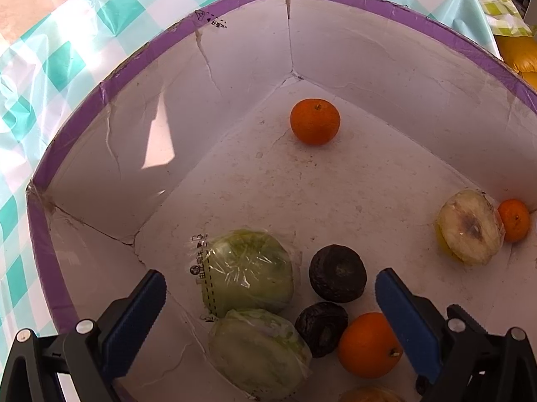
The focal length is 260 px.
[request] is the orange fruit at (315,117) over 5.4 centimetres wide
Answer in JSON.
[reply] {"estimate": false}
